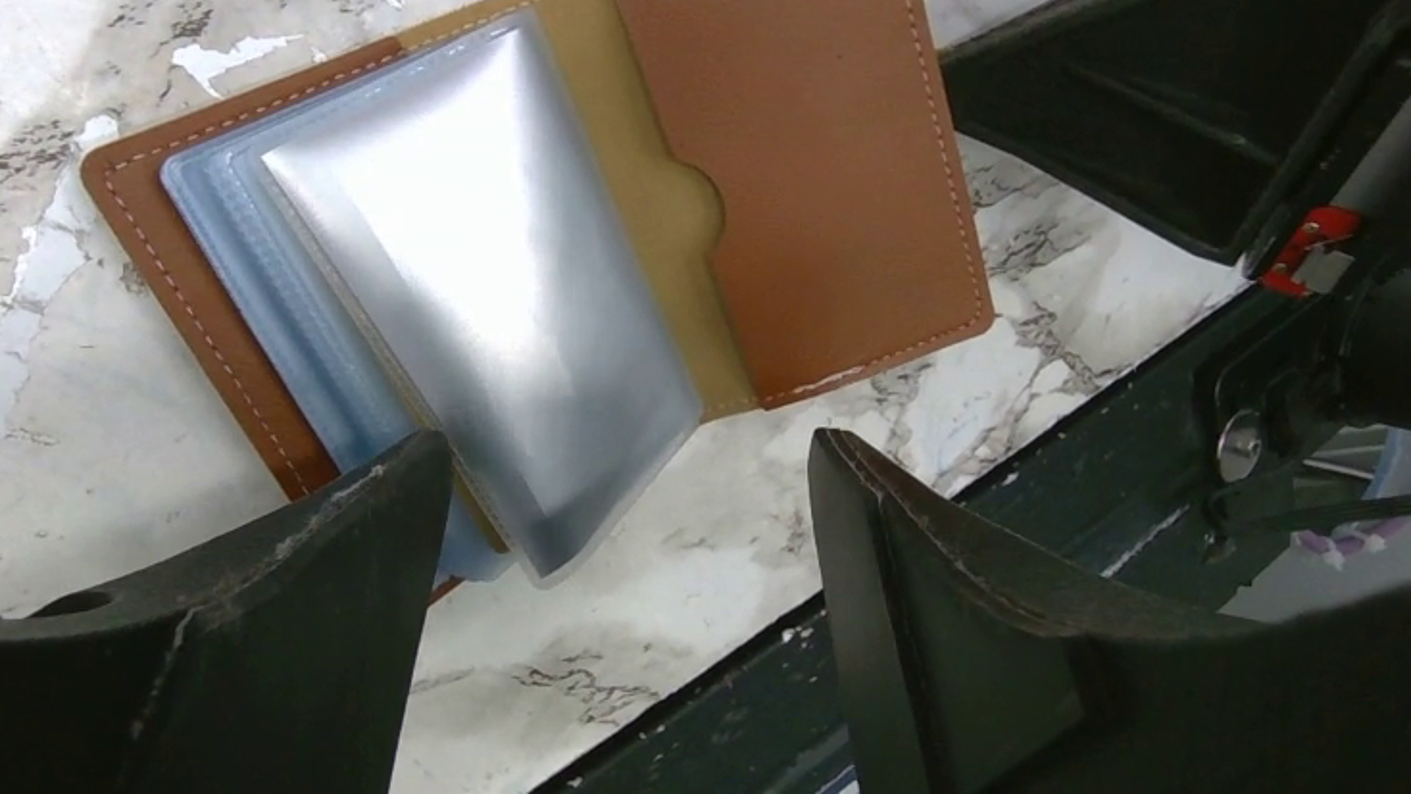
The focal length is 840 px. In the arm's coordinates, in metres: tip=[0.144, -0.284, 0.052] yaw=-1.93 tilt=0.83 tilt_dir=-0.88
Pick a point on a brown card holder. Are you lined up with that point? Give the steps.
Brown card holder: at (735, 33)
Where the gripper would land if lowered vertically: (587, 421)
Gap right in the image ≈ 0.030 m
Gap up in the image ≈ 0.076 m
Image right, in the arm's axes = (cos(yaw), sin(yaw)) = (cos(-1.93), sin(-1.93)) = (-0.352, -0.936)
Image up, in the arm's axes = (-sin(yaw), cos(yaw)) = (0.936, -0.352)
Move = gap right × image right + gap up × image up = 0.030 × (-0.352, -0.936) + 0.076 × (0.936, -0.352) = (0.061, -0.055) m
Target = tip + move = (0.144, -0.284) + (0.061, -0.055) = (0.205, -0.339) m
Distance to move = √(0.061² + (-0.055)²) = 0.082 m
Lined up (within 0.02 m)? 0.082 ≥ 0.02, so no
